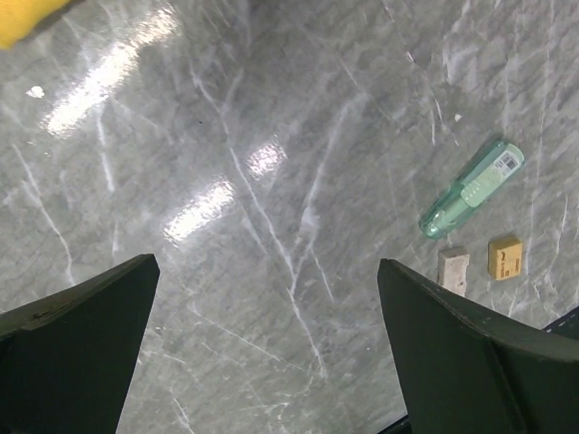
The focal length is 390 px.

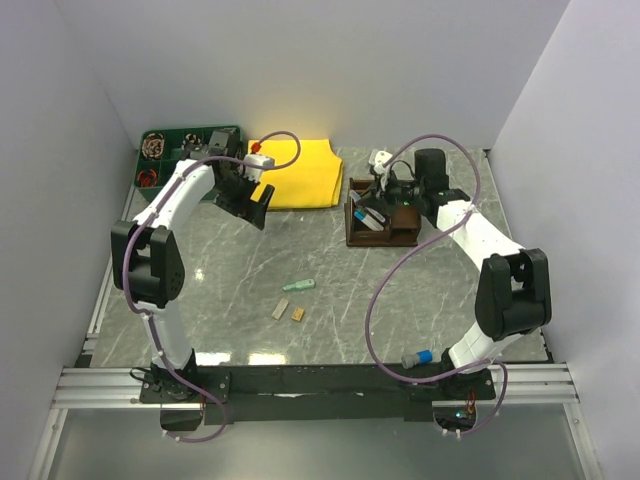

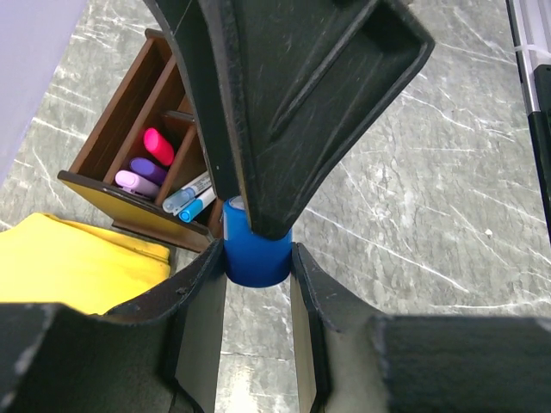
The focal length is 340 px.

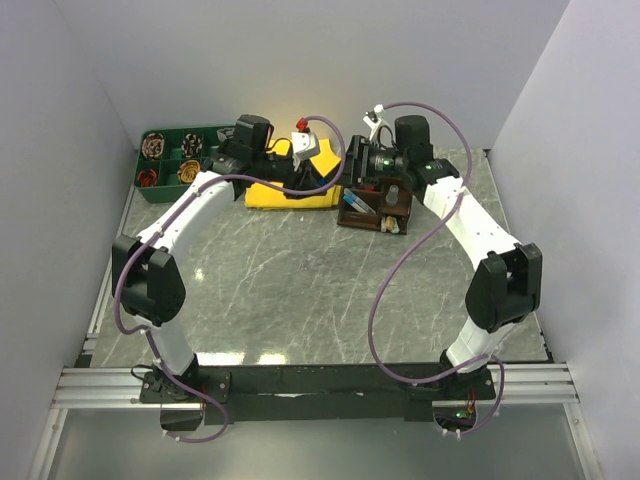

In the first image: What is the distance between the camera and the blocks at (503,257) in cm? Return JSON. {"value_cm": 31.3}
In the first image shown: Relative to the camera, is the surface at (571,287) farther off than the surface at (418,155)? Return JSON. {"value": true}
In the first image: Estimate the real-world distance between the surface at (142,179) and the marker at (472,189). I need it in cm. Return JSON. {"value_cm": 22.4}
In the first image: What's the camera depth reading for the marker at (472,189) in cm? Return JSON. {"value_cm": 27.7}
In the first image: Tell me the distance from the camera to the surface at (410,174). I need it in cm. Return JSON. {"value_cm": 27.7}
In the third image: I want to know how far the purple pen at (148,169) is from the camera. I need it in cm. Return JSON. {"value_cm": 31.2}
